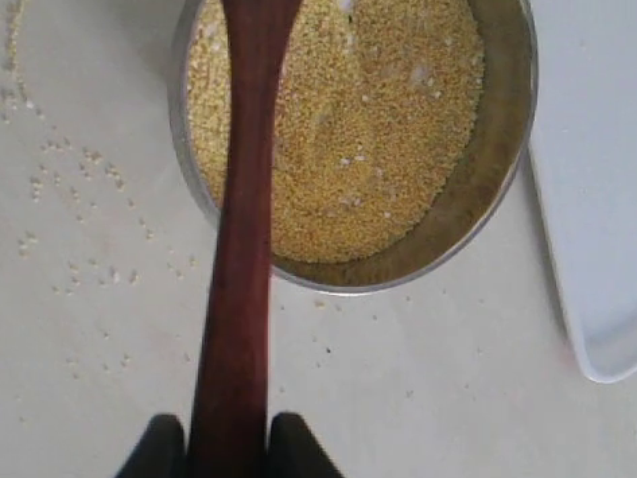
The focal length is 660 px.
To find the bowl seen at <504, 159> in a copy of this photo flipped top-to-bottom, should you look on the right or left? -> Right
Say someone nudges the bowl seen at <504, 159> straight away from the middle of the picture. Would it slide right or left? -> Right
